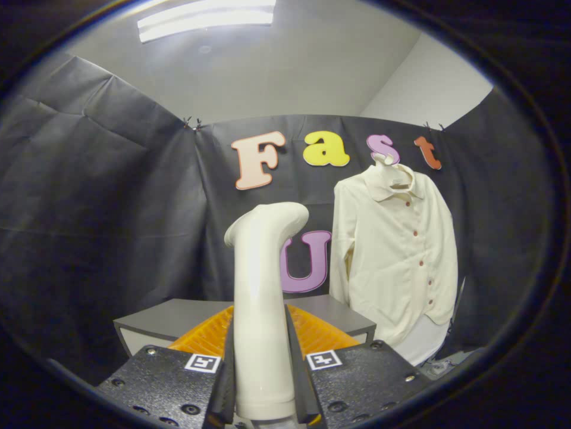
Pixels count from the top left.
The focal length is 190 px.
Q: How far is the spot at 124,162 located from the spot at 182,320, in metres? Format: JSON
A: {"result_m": 0.556}
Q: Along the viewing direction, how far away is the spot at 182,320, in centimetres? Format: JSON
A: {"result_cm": 30.0}
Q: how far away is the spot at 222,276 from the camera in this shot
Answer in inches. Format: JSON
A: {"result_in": 28.2}
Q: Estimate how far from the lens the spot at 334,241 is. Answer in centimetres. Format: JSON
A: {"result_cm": 50.9}
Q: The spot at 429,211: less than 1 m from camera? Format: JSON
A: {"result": true}
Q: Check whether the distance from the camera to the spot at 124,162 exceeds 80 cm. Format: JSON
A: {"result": false}
